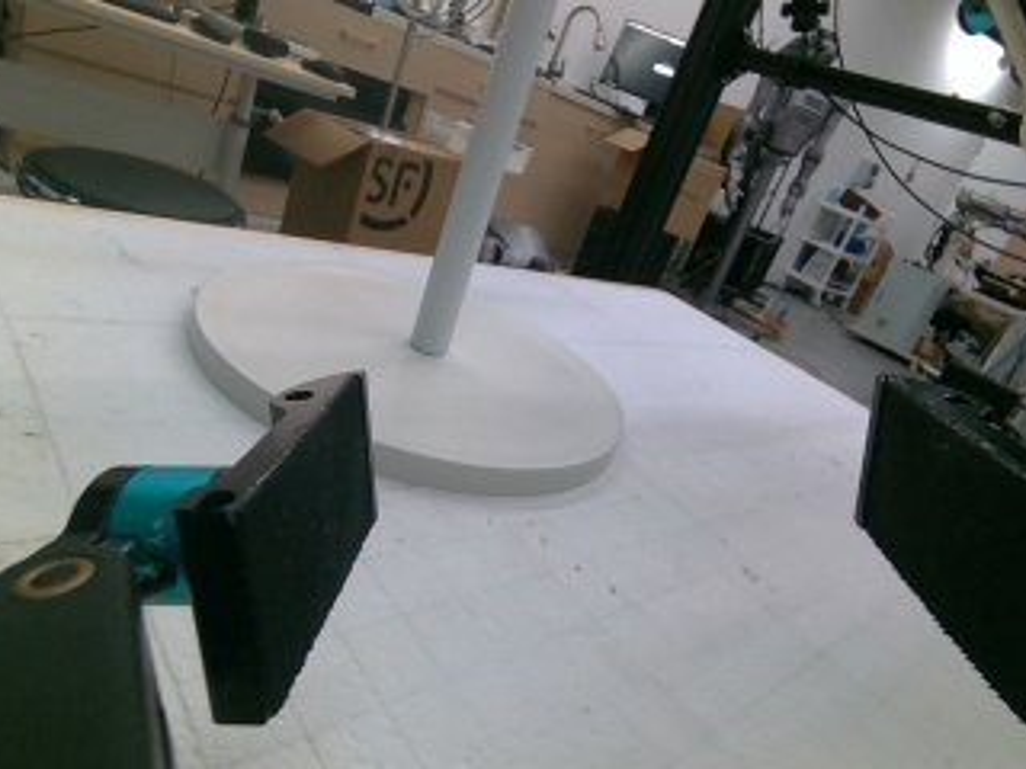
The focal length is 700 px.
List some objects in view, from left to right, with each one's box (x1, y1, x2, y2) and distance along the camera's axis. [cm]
- black round stool: [16, 147, 247, 227]; 107.2 cm
- white round stand: [189, 263, 625, 493]; 31.4 cm
- brown cardboard box: [266, 109, 458, 256]; 170.4 cm
- computer monitor: [600, 19, 686, 119]; 343.8 cm
- brown cardboard box: [600, 128, 725, 244]; 306.2 cm
- white cabinet: [786, 202, 885, 308]; 480.9 cm
- white cabinet: [853, 260, 949, 359]; 429.5 cm

